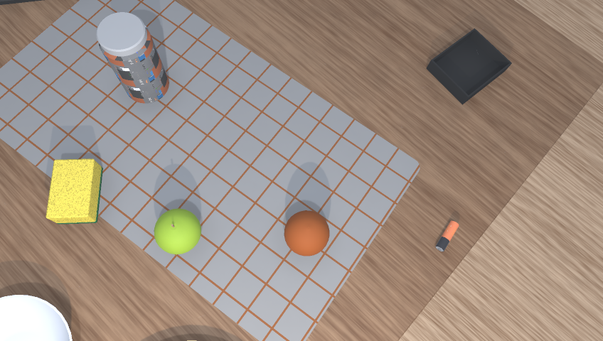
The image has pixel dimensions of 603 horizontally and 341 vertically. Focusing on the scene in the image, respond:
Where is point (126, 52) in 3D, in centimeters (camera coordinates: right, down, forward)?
(-24.1, -16.2, 62.0)

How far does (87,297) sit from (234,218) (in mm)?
234

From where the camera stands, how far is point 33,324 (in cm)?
62.2

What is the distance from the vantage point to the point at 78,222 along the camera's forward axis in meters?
0.668

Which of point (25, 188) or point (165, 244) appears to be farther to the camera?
point (25, 188)

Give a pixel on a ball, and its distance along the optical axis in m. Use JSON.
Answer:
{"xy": [306, 233], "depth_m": 0.627}

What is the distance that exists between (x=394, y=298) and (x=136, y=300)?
376mm

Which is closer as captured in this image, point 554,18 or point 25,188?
point 25,188

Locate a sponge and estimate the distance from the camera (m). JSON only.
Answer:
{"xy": [75, 191], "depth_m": 0.654}

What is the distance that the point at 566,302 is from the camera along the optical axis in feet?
4.500

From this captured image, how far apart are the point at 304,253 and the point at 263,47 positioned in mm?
383

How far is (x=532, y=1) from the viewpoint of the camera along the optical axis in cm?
176.7

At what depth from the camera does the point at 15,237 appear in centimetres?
66.5

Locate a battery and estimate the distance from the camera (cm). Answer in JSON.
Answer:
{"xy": [447, 236], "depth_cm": 69.1}

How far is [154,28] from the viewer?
0.804 metres

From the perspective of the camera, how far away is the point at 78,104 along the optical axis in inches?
29.30

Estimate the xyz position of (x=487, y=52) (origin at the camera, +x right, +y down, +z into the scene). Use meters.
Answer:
(0.340, -0.215, 0.822)

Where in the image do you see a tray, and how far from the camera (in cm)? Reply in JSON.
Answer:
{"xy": [468, 66], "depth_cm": 81.4}

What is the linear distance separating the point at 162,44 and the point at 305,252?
0.450 meters

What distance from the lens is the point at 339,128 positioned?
75.9 cm
